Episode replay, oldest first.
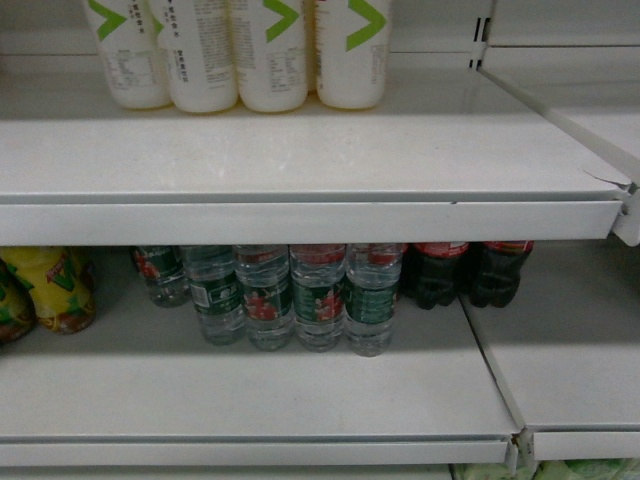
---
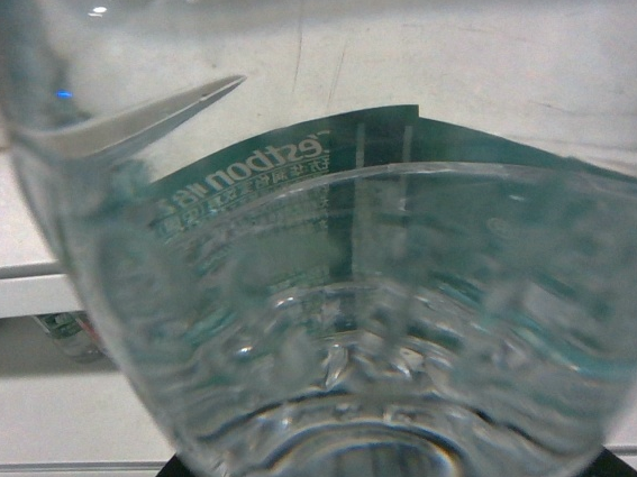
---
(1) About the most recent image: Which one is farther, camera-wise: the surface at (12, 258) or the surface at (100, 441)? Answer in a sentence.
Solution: The surface at (100, 441) is further away.
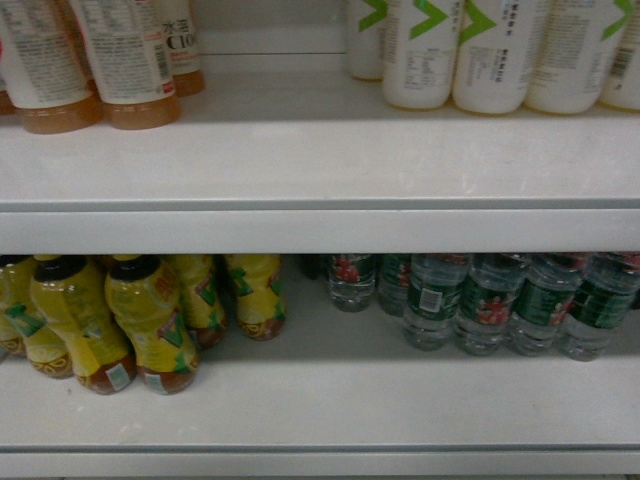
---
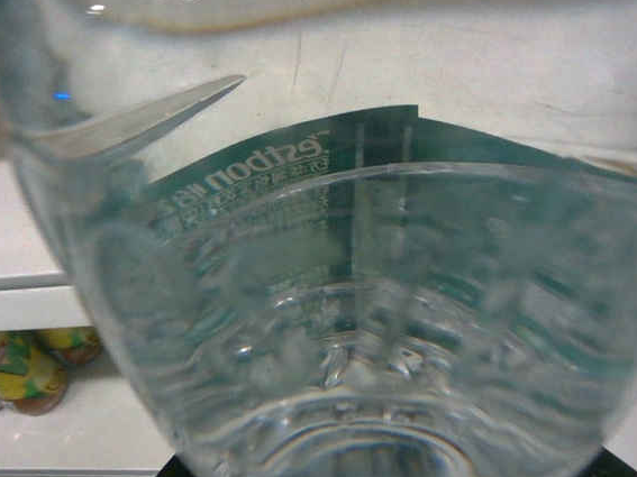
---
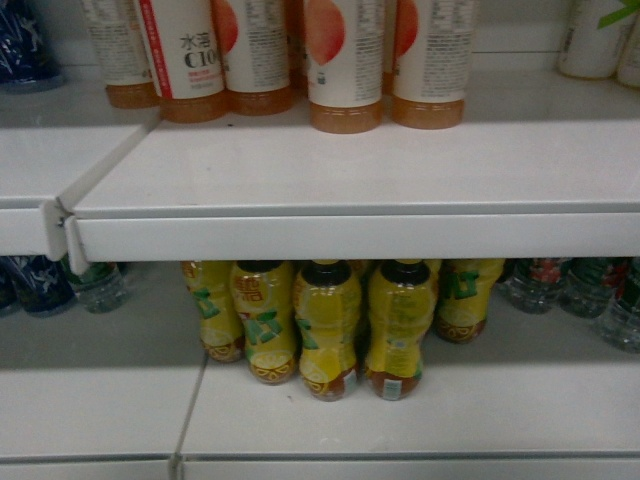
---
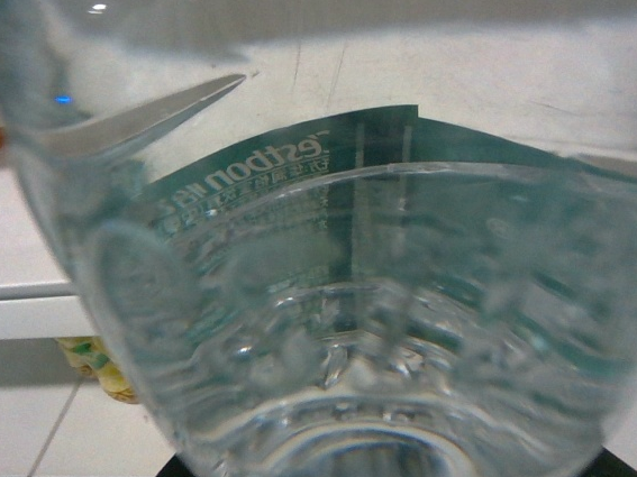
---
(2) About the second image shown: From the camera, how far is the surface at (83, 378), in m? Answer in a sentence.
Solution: Its depth is about 0.55 m.
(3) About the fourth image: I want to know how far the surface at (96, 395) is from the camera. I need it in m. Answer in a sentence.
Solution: The surface at (96, 395) sits about 0.52 m away.
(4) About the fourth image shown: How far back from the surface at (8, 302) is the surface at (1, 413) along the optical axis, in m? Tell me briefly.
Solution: Approximately 0.26 m.
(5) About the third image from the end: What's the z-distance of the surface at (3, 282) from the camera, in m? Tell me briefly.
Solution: Looks like 0.26 m.
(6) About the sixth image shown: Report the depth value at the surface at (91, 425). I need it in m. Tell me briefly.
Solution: Roughly 0.51 m.
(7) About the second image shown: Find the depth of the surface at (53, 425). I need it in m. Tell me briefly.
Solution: Estimated at 0.51 m.
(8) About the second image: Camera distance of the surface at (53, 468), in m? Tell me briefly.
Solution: Roughly 0.48 m from the viewpoint.
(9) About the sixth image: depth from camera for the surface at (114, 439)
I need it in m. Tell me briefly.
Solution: Estimated at 0.49 m.
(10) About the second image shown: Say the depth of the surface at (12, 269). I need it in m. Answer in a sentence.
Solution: It's about 0.26 m away.
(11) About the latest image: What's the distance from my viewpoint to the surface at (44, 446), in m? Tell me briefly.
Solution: 0.50 m from the camera.
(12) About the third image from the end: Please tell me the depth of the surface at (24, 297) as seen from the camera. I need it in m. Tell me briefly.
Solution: Somewhere near 0.26 m.
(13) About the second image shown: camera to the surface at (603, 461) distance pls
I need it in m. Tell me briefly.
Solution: About 0.07 m from the camera.
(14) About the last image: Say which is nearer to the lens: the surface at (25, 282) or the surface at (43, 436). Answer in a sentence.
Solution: The closer one is the surface at (25, 282).
